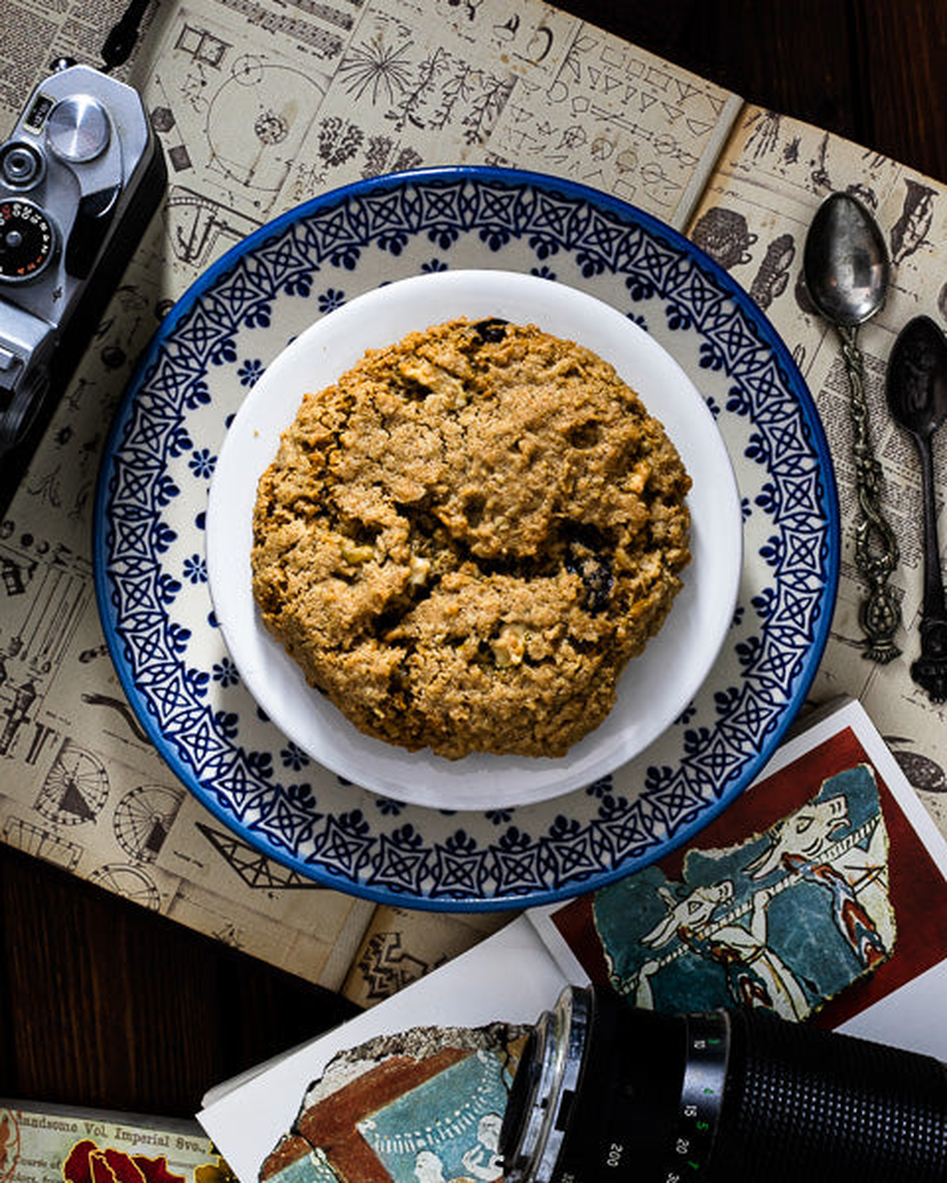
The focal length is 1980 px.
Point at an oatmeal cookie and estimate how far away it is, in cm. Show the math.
Pixel: (470, 541)
Opposite edges: (344, 710), (604, 363)
Size in pixels = sqrt((604 - 344)^2 + (710 - 363)^2) = 434 px
True size: about 11.0 cm
Depth = focal length * true size / size in pixels = 1980 * 11.0 / 434 = 50.2 cm
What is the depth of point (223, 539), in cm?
53.0
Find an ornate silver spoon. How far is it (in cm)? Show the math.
Pixel: (847, 308)
Opposite edges: (839, 194), (882, 663)
Size in pixels = sqrt((882 - 839)^2 + (663 - 194)^2) = 471 px
True size: about 13.6 cm
Depth = focal length * true size / size in pixels = 1980 * 13.6 / 471 = 57.2 cm
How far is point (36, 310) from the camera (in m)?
0.528
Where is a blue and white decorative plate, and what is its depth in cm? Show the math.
Pixel: (178, 570)
Opposite edges: (101, 594), (829, 482)
Size in pixels = sqrt((829 - 101)^2 + (594 - 482)^2) = 737 px
True size: about 20.4 cm
Depth = focal length * true size / size in pixels = 1980 * 20.4 / 737 = 54.8 cm
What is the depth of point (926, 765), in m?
0.576
